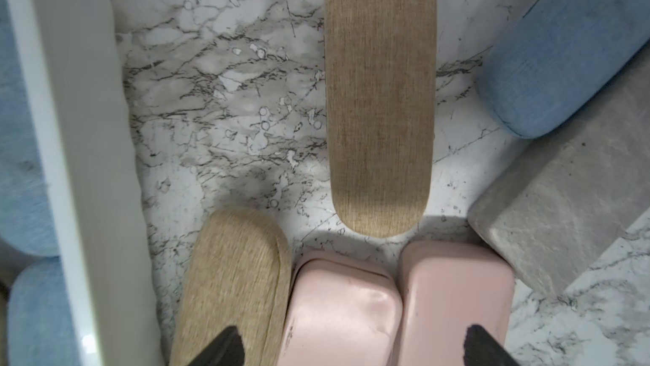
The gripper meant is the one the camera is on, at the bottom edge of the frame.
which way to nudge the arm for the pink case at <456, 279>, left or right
right

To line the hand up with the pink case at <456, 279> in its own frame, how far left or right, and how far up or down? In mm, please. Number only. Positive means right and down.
61, 37

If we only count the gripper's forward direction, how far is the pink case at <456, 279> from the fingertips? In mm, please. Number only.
70

